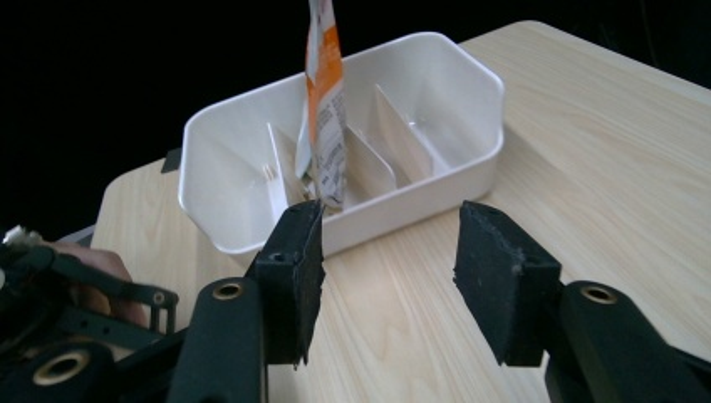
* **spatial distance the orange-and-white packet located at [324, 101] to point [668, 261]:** 25 cm
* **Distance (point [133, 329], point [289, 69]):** 97 cm
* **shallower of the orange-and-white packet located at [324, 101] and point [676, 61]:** the orange-and-white packet located at [324, 101]
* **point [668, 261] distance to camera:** 23 cm
